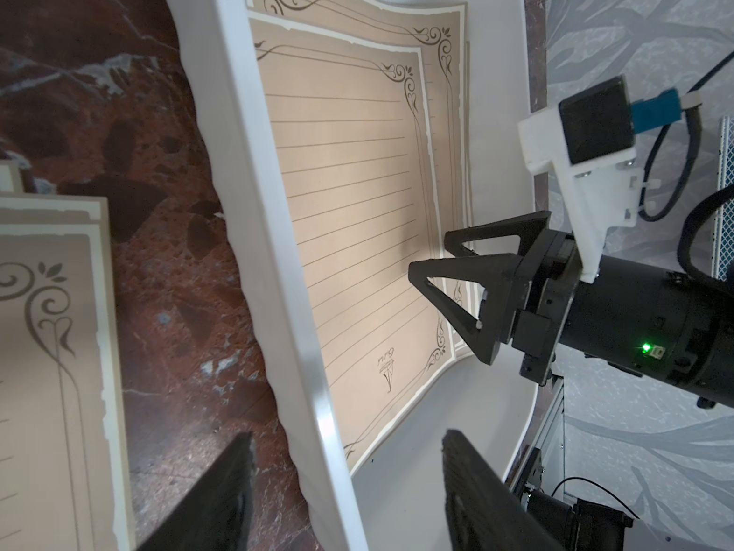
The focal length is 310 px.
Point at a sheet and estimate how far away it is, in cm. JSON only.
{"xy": [343, 87], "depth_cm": 19.5}
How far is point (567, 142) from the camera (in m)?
0.161
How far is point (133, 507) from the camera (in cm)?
12.7
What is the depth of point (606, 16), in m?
0.534
